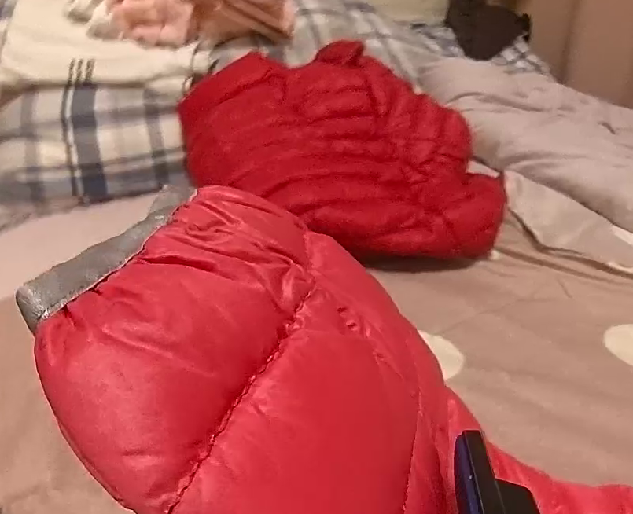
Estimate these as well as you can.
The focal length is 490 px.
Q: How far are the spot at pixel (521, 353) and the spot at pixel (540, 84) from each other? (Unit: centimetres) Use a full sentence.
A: A straight line from the spot at pixel (521, 353) to the spot at pixel (540, 84) would be 69.9 centimetres long.
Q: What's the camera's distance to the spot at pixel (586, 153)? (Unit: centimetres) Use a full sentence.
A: In this image, the depth of the spot at pixel (586, 153) is roughly 57.9 centimetres.
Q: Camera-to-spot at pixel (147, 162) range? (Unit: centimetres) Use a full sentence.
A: The distance from the camera to the spot at pixel (147, 162) comes out to 53.9 centimetres.
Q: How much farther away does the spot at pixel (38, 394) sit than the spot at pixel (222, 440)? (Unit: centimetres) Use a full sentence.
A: Relative to the camera, the spot at pixel (38, 394) is deeper than the spot at pixel (222, 440) by 18.7 centimetres.
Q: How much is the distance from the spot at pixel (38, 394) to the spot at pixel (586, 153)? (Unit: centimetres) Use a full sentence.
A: The 3D distance between the spot at pixel (38, 394) and the spot at pixel (586, 153) comes to 66.3 centimetres.
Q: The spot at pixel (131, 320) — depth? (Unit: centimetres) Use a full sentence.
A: By my estimate, the spot at pixel (131, 320) is 7.2 centimetres from the camera.
